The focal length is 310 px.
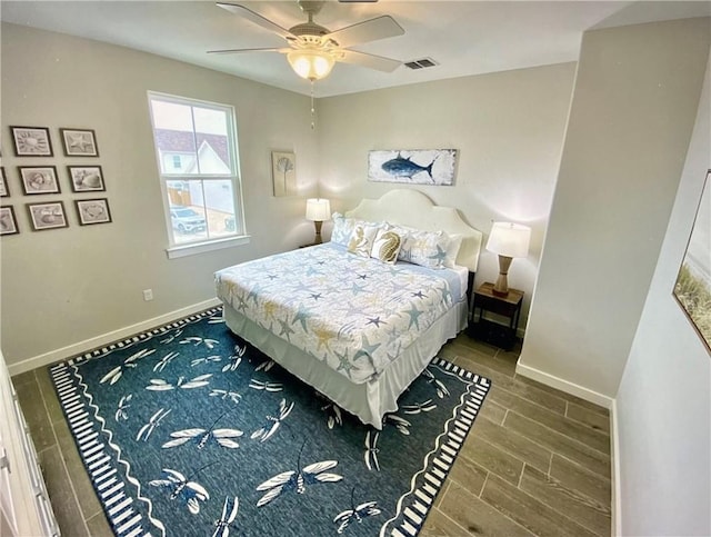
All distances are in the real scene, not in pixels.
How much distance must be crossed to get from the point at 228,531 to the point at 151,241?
101 inches

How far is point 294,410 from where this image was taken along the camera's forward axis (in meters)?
2.17

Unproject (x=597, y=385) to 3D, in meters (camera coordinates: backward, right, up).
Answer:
(-2.30, 1.79, -0.87)

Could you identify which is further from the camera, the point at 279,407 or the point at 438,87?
the point at 438,87

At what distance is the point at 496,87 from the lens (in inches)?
114

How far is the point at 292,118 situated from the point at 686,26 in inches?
140

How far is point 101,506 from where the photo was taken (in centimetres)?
155

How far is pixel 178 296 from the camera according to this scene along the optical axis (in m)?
3.33

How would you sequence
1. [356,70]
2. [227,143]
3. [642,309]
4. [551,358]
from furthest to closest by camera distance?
[227,143] > [356,70] > [551,358] > [642,309]

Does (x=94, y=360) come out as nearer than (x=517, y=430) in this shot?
No

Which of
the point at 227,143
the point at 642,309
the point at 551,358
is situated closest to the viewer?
the point at 642,309

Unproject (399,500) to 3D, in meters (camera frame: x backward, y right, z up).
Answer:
(-1.61, 0.23, -1.20)

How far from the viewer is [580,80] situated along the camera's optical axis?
2002 mm

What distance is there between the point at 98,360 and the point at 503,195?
13.0 ft

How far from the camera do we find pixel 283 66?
2918 mm

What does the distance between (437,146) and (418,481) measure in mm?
3058

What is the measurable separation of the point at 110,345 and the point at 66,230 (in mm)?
1067

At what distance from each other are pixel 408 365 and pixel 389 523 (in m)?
0.99

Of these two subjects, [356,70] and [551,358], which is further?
[356,70]

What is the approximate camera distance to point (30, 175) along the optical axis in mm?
2285

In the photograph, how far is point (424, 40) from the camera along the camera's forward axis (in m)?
2.23

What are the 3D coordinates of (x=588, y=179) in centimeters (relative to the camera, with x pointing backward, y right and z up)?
(-207, 156, 59)

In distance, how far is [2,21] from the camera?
205 centimetres
